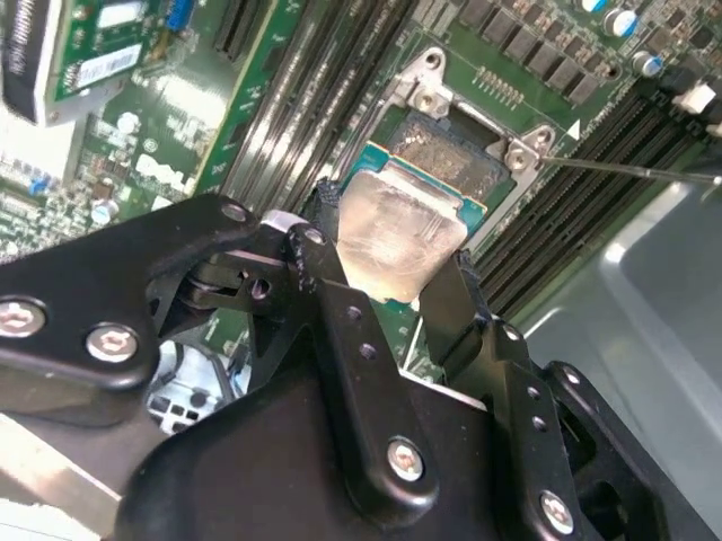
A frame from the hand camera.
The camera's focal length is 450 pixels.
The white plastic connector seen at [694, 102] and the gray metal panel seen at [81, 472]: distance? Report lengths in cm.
20.4

